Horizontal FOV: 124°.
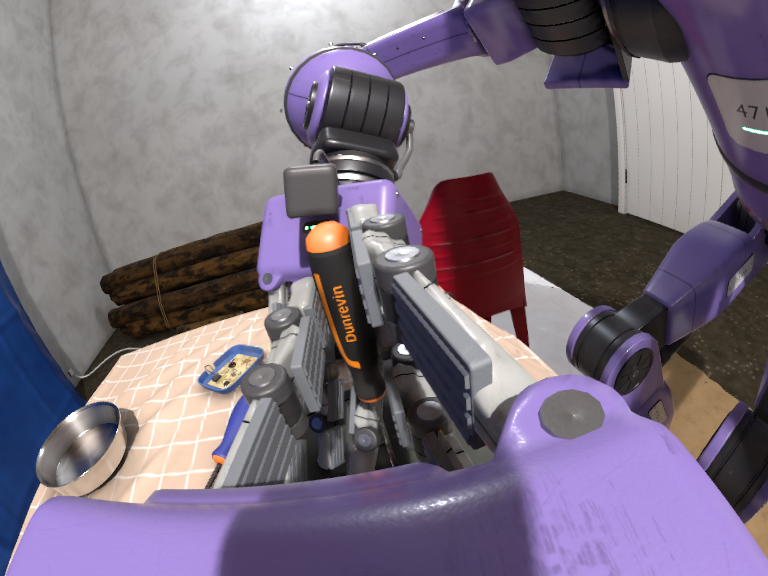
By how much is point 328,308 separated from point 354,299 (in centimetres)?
1.2

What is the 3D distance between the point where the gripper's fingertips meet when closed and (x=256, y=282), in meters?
1.566

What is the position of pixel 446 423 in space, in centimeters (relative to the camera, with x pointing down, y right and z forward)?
(4.2, 1.9, 10.3)

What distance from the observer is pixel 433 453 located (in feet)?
0.310

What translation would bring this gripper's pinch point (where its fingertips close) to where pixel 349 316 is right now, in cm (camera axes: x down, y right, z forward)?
(0.3, 0.2, 0.1)

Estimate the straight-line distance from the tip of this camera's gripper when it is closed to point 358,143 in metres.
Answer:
0.129

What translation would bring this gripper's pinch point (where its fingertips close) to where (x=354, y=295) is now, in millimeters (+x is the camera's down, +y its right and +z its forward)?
(-6, 4, -1)

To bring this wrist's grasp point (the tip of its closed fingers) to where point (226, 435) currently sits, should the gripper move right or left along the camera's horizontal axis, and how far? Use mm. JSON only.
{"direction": "left", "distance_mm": 140}

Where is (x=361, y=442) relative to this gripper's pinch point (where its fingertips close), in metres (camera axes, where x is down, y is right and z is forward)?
(0.082, 0.003, 0.050)

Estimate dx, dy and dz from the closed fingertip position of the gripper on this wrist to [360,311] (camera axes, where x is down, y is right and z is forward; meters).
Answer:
(0.001, 0.006, 0.003)

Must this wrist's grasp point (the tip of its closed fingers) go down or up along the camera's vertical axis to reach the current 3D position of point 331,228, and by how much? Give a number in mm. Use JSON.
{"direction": "up", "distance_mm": 32}

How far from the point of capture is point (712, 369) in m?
0.708

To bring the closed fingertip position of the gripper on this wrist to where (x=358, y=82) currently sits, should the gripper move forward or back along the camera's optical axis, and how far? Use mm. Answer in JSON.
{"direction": "forward", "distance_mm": 77}

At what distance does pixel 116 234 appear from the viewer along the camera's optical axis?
184.6 cm

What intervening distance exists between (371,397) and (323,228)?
88 mm

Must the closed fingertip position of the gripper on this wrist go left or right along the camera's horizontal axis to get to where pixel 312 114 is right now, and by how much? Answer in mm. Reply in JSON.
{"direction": "left", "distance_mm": 35}

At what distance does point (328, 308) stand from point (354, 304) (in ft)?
0.037

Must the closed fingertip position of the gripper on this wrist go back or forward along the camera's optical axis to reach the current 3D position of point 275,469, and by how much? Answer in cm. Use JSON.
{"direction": "back", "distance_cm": 6.5}

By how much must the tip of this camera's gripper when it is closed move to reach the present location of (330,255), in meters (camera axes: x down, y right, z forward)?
(-0.022, -0.004, -0.011)

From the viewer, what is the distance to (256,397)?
0.090m
